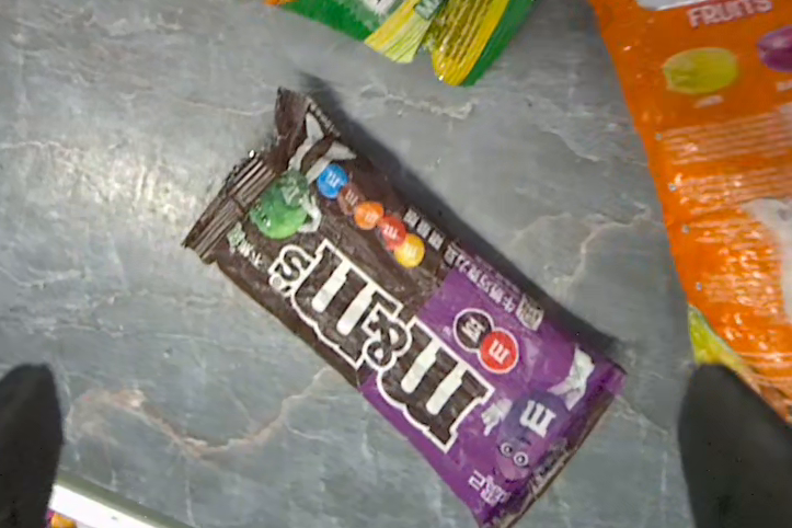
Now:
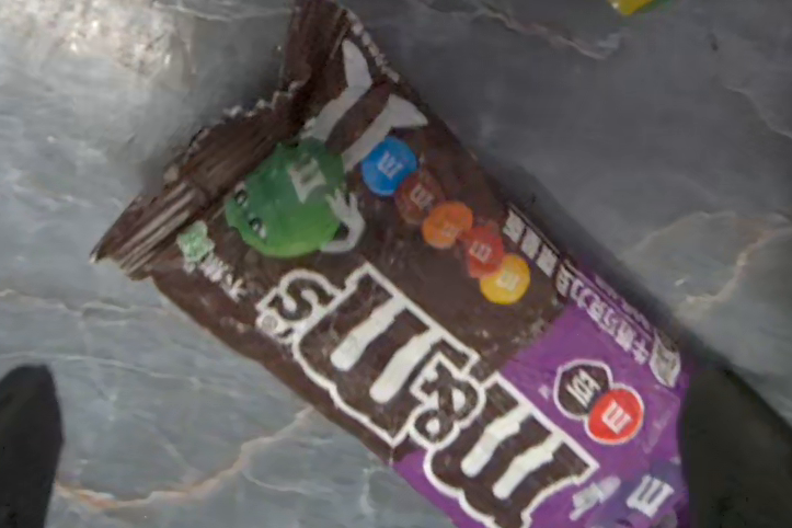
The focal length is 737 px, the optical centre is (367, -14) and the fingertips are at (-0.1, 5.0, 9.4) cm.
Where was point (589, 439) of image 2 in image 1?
[484, 369]
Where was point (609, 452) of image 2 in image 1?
[500, 379]
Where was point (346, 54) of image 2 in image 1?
[308, 121]
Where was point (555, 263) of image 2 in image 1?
[443, 242]
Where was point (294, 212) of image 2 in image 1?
[284, 210]
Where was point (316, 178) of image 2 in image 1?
[295, 190]
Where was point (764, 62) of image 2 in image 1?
[562, 112]
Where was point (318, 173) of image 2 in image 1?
[296, 188]
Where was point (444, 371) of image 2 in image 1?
[382, 315]
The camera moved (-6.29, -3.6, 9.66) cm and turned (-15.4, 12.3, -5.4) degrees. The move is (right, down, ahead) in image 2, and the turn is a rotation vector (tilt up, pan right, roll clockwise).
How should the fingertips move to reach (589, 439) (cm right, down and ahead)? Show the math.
Match in image 1: (484, 369)
Lens distortion: small
With the camera's turn undone = (484, 369) rotated by (15.4, -12.3, 5.4) degrees = (297, 143)
Shift in y = 143 - 439 = -296 px
Pixels from centre = 143 - (-14) = 157 px
Depth = (focal length × move down - pixels from centre × move ahead) / shift = (737 × (-3.6) - 157 × 9.66) / (-296) = (-2653.2 - 1516.62) / (-296) = -4169.82 / (-296) = 14.1 cm
Right of the camera ≈ 4.3 cm
Down from the camera ≈ 8.1 cm
Offset = (right, down, depth) - fingertips = (4.3, 8.1, 14.1) - (-0.1, 5.0, 9.4) = (4.4, 3.1, 4.7) cm
Would closing now pinch that exact spot? no
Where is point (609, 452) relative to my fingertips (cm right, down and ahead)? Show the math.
Match in image 1: (500, 379)
Lens distortion: small
With the camera's turn undone = (500, 379) rotated by (15.4, -12.3, 5.4) degrees = (310, 151)
Shift in y = 151 - 452 = -301 px
Pixels from centre = 151 - (-14) = 165 px
Depth = (focal length × move down - pixels from centre × move ahead) / shift = (737 × (-3.6) - 165 × 9.66) / (-301) = (-2653.2 - 1593.9) / (-301) = -4247.1 / (-301) = 14.1 cm
Right of the camera ≈ 4.6 cm
Down from the camera ≈ 8.4 cm
Offset = (right, down, depth) - fingertips = (4.6, 8.4, 14.1) - (-0.1, 5.0, 9.4) = (4.7, 3.4, 4.7) cm
Would closing now pinch that exact spot? no
